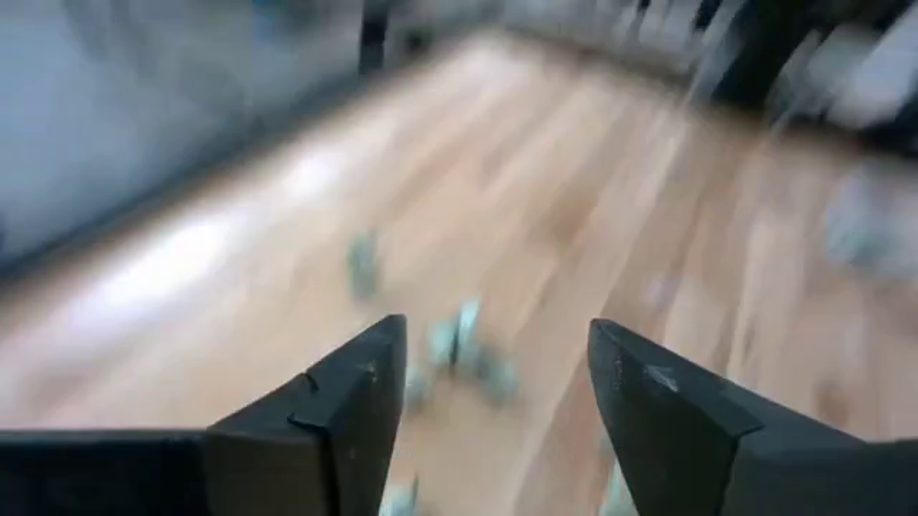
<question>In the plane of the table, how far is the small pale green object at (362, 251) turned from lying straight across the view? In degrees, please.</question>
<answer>83 degrees</answer>
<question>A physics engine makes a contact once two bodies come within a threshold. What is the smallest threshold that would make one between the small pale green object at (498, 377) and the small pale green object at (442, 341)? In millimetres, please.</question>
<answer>14 mm</answer>
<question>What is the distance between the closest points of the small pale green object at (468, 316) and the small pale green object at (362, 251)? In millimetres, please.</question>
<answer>59 mm</answer>
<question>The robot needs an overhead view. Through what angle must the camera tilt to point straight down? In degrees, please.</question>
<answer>44 degrees</answer>
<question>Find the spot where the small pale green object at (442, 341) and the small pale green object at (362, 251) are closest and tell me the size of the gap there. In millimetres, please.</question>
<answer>49 mm</answer>
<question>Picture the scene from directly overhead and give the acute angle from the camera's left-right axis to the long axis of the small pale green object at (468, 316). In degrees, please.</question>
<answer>80 degrees</answer>
